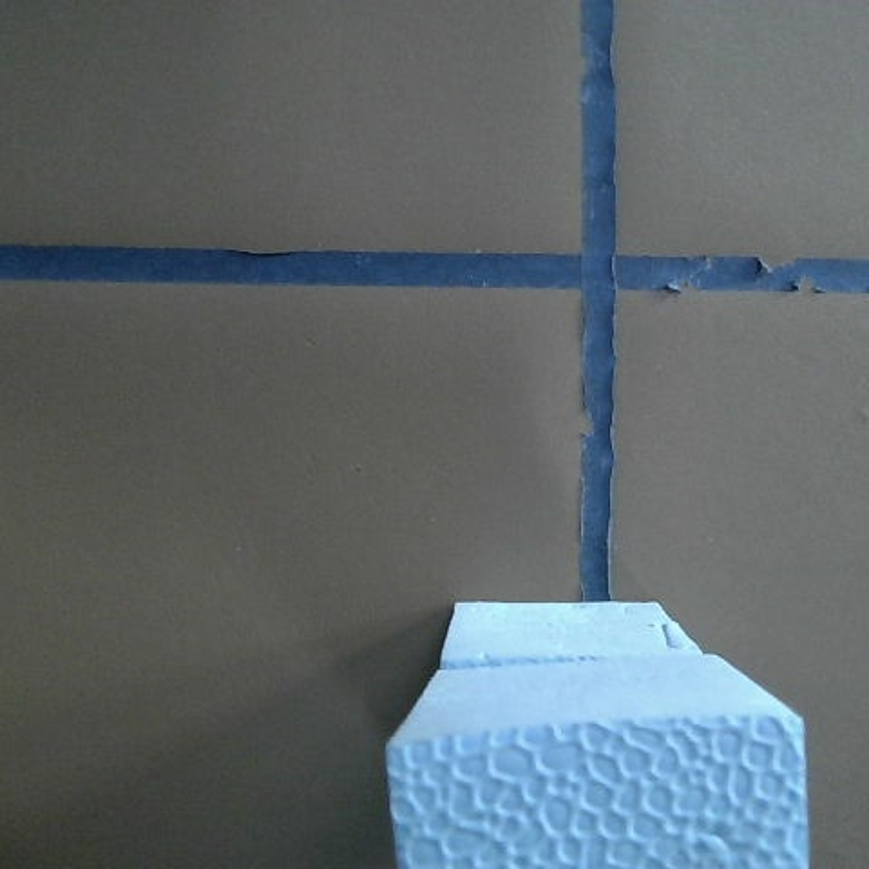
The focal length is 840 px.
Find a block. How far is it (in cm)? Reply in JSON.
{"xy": [654, 761], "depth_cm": 13.3}
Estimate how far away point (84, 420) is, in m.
0.24
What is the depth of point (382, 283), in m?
0.24
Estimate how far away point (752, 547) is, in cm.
24.9
